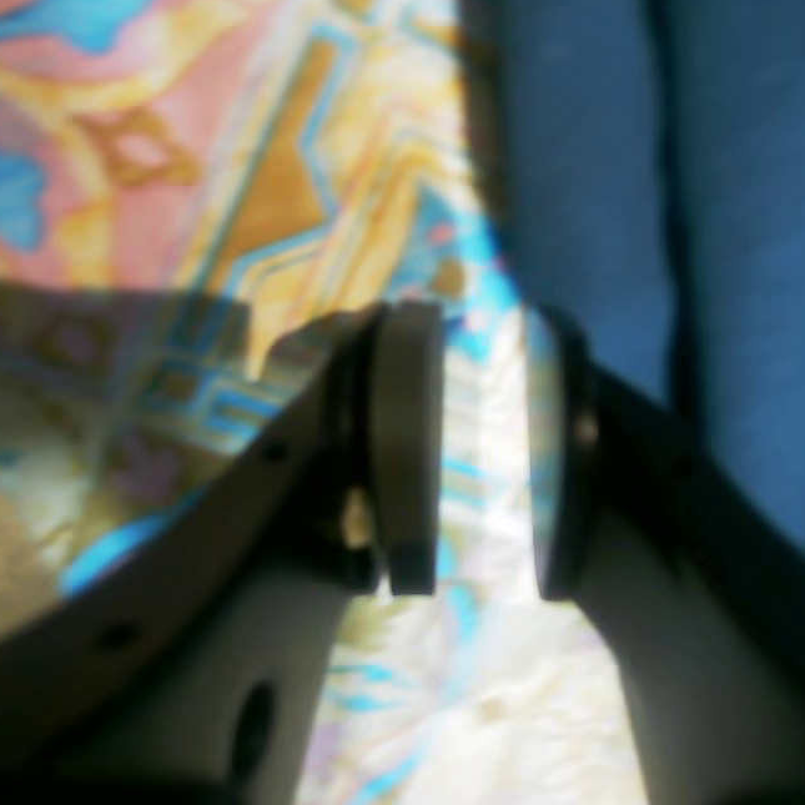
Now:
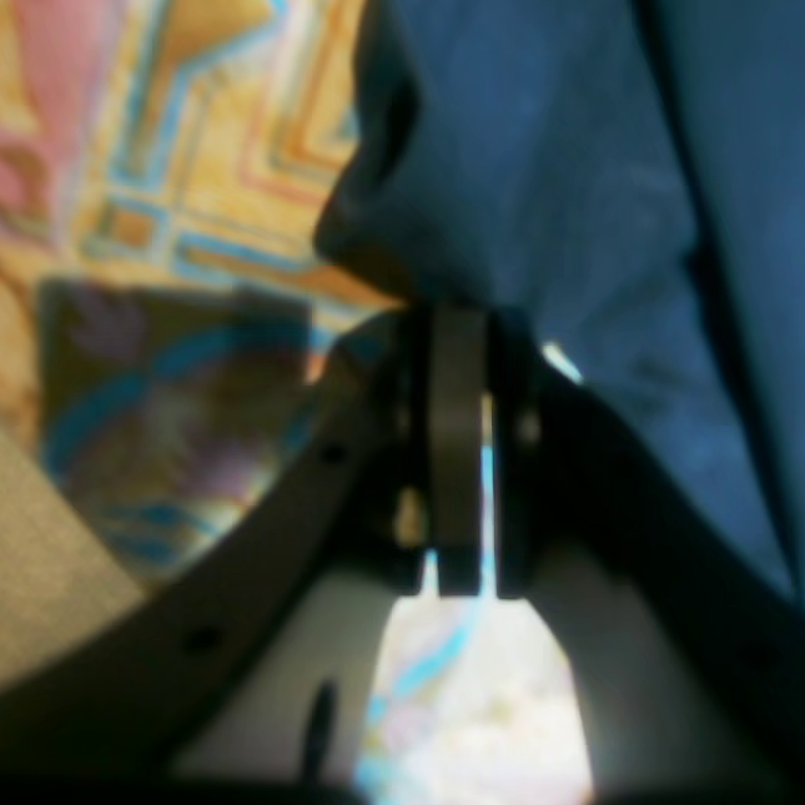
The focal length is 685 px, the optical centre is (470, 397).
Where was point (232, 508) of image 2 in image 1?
hidden
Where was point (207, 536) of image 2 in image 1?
hidden
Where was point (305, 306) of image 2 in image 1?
hidden
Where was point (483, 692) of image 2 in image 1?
[436, 794]
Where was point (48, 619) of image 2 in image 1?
out of view
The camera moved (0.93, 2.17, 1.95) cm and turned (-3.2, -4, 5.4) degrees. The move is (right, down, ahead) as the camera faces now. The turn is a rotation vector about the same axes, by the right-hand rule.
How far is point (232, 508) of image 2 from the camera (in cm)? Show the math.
In image 1: hidden, so can't triangulate
Depth ≈ 12.3 cm
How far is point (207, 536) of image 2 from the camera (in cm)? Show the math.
In image 1: hidden, so can't triangulate
Depth ≈ 12.3 cm
